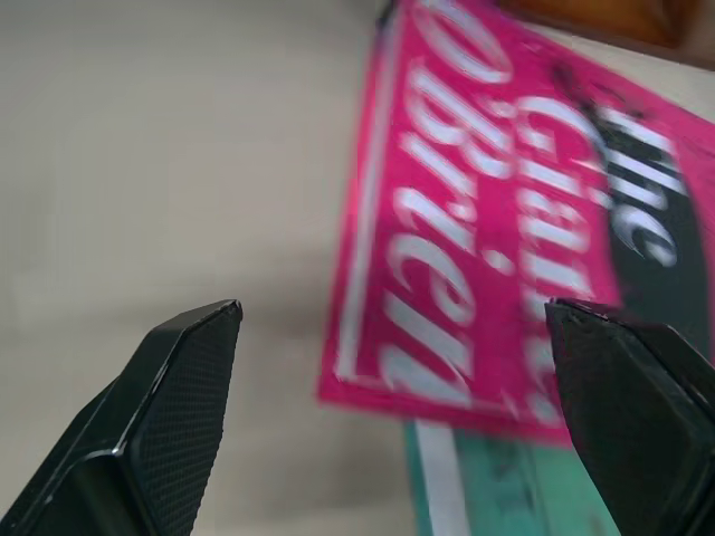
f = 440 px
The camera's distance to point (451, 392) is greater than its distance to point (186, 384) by 5.7 cm.
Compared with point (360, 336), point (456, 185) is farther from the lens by 2.1 cm.
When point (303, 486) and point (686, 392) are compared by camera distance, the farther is point (303, 486).
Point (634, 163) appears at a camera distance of 18.3 cm.
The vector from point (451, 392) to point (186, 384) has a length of 8.2 cm.
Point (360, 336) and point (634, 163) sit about 14.3 cm from each other.
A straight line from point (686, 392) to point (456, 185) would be 10.2 cm long.
